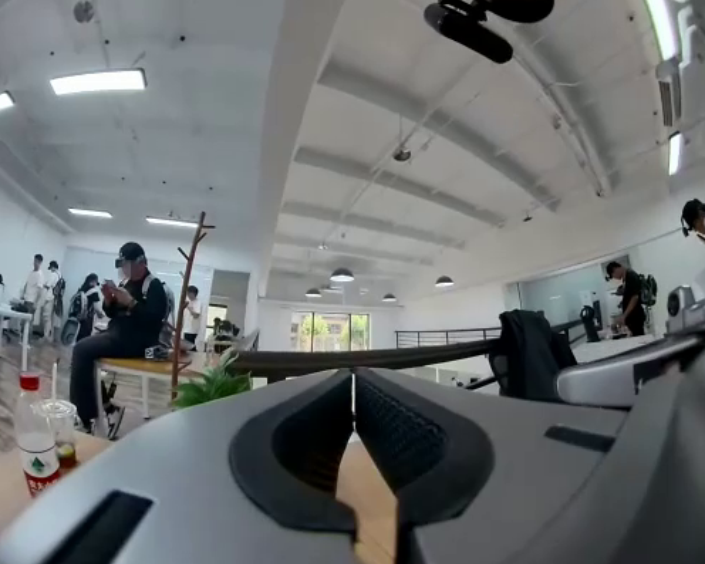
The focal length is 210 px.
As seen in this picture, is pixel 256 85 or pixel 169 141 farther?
pixel 169 141

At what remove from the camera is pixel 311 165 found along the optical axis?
10.672ft

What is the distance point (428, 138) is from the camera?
2.710m

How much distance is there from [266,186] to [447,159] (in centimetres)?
320.6

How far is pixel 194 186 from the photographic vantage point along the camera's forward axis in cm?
369.0

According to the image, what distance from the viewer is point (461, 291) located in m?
6.710

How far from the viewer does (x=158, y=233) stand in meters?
4.179

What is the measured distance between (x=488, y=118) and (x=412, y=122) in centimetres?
111.8

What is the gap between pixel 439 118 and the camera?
2.368m

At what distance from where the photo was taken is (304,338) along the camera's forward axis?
20.471 feet

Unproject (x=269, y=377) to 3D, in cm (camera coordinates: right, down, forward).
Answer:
(-26.5, 30.9, 64.2)

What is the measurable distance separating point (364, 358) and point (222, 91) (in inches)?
131.38

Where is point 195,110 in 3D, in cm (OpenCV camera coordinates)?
(-218.2, -233.8, 203.2)

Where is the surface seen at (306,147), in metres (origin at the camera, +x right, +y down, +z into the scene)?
(-0.760, -2.207, 3.095)

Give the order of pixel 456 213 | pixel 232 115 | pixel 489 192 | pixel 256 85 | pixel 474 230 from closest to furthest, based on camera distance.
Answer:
pixel 256 85 < pixel 232 115 < pixel 489 192 < pixel 456 213 < pixel 474 230

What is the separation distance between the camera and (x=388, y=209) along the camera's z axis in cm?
491.3

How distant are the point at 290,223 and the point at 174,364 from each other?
475.9cm

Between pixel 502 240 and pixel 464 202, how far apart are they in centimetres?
222.1

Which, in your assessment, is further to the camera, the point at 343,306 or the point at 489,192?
the point at 343,306

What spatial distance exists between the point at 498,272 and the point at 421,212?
310.1 cm

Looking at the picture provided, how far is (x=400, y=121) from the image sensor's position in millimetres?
2408

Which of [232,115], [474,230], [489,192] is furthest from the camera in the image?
[474,230]

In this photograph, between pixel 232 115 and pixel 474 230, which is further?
pixel 474 230
